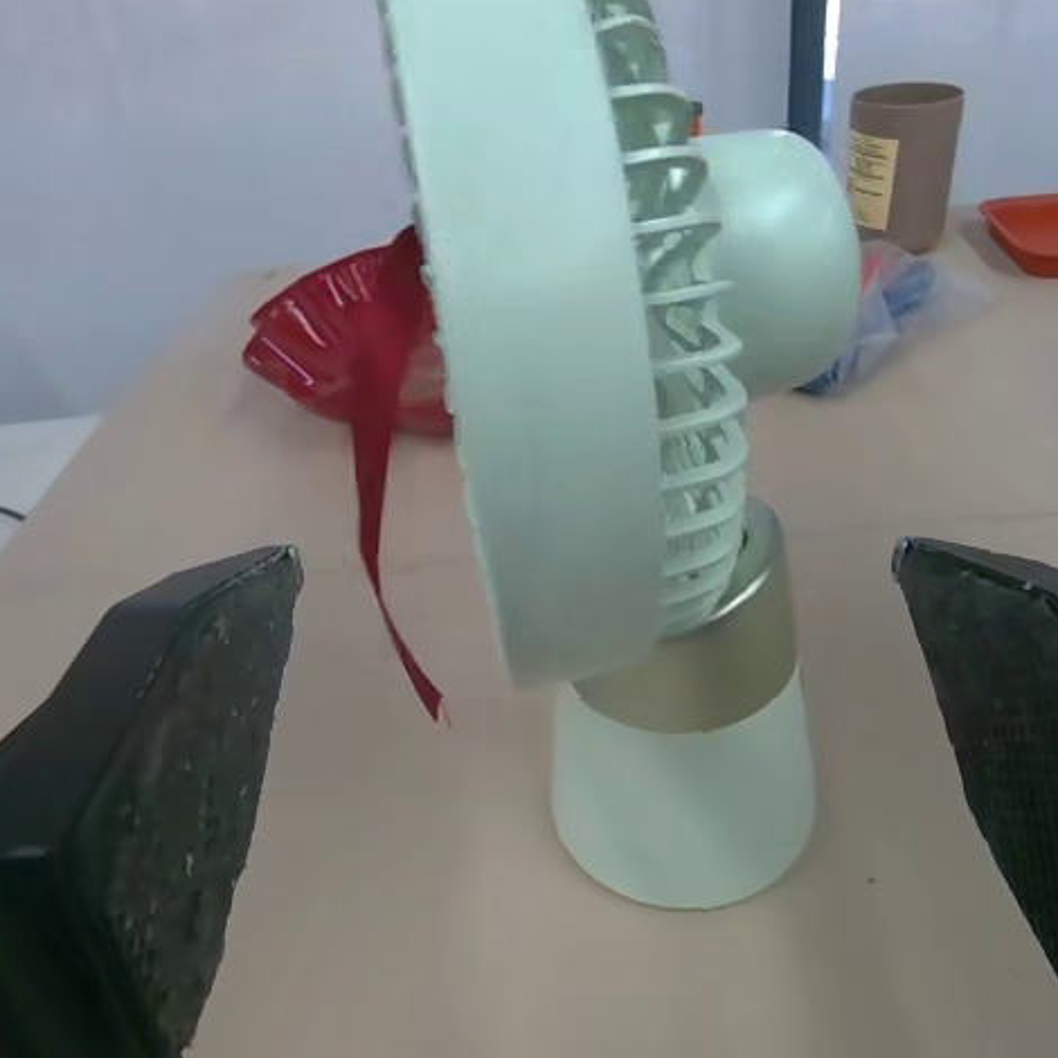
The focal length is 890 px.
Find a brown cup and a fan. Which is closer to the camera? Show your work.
Brown cup: at (906, 122), depth ≈ 57.5 cm
Fan: at (635, 275), depth ≈ 11.0 cm
Comparison: 11.0 < 57.5
Closer to the camera: fan
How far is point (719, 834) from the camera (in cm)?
23.4
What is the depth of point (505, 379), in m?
0.108
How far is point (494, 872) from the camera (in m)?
0.258
